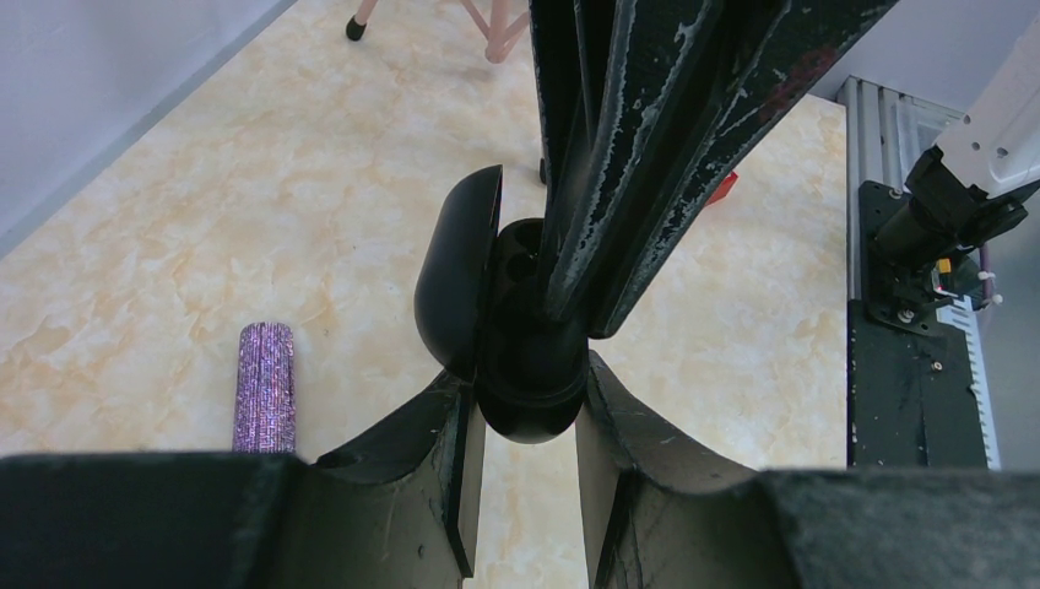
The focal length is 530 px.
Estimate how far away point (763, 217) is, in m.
0.571
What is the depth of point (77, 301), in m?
0.415
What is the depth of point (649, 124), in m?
0.079
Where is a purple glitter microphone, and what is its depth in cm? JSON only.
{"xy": [265, 395], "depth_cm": 36.1}
